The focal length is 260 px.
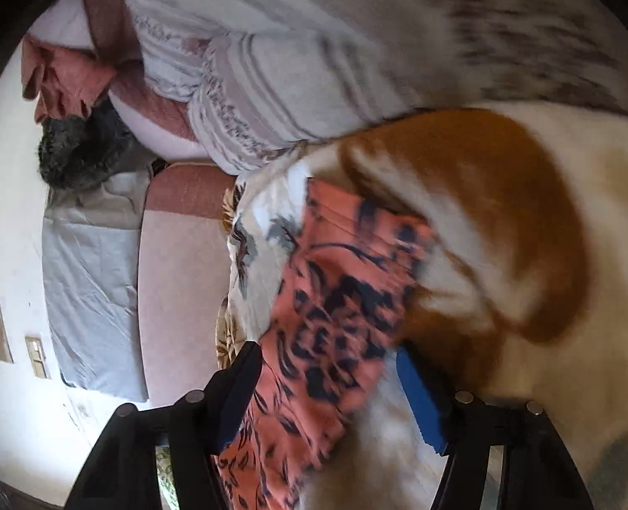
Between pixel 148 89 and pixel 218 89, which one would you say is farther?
pixel 148 89

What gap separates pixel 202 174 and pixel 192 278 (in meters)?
0.21

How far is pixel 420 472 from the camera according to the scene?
7.6 cm

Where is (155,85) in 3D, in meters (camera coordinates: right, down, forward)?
(-0.283, -0.308, 0.319)

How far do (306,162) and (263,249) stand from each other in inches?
4.66

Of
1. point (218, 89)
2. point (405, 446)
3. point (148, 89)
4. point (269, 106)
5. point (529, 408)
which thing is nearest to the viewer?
point (529, 408)

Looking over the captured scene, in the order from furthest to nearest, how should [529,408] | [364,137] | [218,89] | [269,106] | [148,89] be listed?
1. [148,89]
2. [218,89]
3. [269,106]
4. [364,137]
5. [529,408]

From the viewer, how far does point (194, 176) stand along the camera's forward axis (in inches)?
18.18

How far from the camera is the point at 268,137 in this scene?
0.23 meters

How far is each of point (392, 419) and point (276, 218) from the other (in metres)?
0.20

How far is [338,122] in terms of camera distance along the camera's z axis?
0.15 metres

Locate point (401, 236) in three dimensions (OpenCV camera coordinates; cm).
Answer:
(3.7, -0.8, 10.5)

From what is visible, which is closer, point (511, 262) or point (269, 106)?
point (511, 262)

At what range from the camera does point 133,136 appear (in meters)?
0.48

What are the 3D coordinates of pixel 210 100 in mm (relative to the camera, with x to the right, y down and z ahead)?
(-122, -184, 247)

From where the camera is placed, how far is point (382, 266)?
114 mm

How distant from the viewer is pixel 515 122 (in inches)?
2.43

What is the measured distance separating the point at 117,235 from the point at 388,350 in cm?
63.7

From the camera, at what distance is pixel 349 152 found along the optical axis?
13.6 cm

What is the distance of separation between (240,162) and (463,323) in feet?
1.11

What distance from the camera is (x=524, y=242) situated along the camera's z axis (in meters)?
0.06

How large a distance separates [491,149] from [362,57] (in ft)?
0.25

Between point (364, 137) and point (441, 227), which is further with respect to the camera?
point (364, 137)
